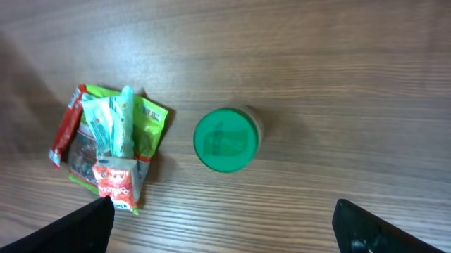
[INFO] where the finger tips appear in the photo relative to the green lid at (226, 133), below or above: below
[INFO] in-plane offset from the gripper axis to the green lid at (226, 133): 0.1 in to the right and 1.1 in down
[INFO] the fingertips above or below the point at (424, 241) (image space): above
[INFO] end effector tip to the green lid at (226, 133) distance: 5.2 in
